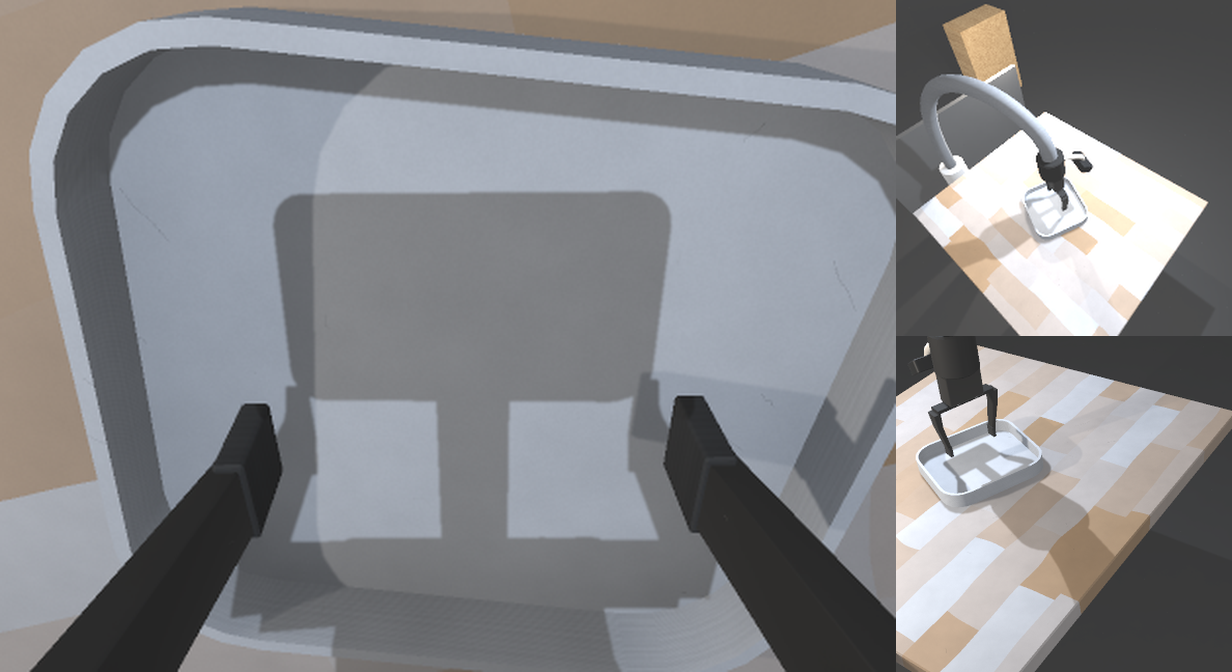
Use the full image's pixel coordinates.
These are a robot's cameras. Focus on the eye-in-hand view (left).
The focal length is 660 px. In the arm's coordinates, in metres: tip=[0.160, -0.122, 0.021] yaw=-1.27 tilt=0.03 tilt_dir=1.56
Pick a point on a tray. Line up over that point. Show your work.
Tray: at (491, 318)
Going straight down, the gripper lands at: (472, 345)
Gap right in the picture ≈ 0.006 m
Gap up in the picture ≈ 0.008 m
Picture right, in the arm's axes = (cos(yaw), sin(yaw)) = (cos(-1.27), sin(-1.27)) = (0.296, -0.955)
Picture up, in the arm's axes = (-sin(yaw), cos(yaw)) = (0.955, 0.296)
Move = gap right × picture right + gap up × picture up = 0.006 × (0.296, -0.955) + 0.008 × (0.955, 0.296) = (0.009, -0.003) m
New position = tip + move = (0.160, -0.122) + (0.009, -0.003) = (0.169, -0.125) m
Length of the move = √(0.009² + (-0.003)²) = 0.009 m
Already lined up (within 0.02 m)? 0.009 < 0.02, so yes
